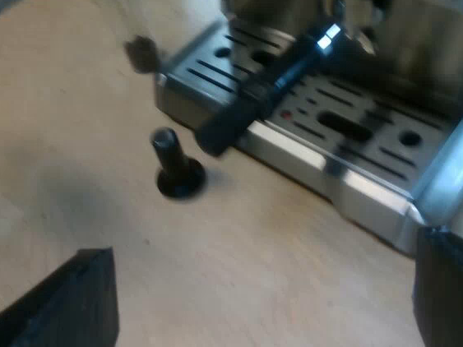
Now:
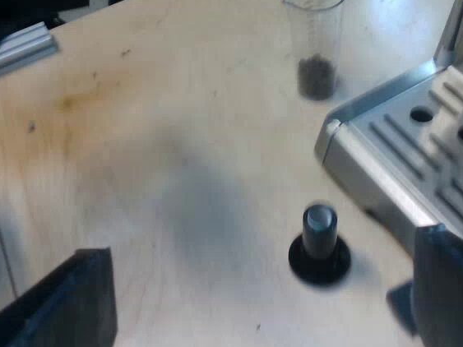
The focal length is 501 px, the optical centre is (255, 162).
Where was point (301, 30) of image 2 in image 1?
[113, 15]
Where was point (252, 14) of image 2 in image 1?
[77, 23]
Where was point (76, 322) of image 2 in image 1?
on the gripper
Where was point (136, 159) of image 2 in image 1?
[7, 160]
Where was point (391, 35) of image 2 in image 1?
[195, 9]
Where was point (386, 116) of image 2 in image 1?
[197, 60]
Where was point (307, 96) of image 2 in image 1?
[141, 70]
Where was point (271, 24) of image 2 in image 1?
[96, 26]
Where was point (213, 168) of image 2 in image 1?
[78, 146]
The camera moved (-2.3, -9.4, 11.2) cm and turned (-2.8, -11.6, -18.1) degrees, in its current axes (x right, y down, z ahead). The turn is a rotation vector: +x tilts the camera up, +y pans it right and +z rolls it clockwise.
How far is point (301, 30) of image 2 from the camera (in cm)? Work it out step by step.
Same point in image 1: (113, 15)
Lens distortion: small
Corrected for the turn = (113, 15) rotated by (2.8, 11.6, 18.1) degrees = (270, -28)
Disparity in y = -28 − 30 = -58 px
Pixels from centre = -28 − 162 = -190 px
Depth = (focal length × move down − pixels from centre × move ahead) / disparity = (501 × (-9.4) − (-190) × 11.2) / (-58) = (-4709.4 − (-2128)) / (-58) = -2581.4 / (-58) = 44.5 cm
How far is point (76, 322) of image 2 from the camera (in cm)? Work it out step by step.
Same point in image 1: it moves with the camera, so can't triangulate
Estimated depth ≈ 8.8 cm
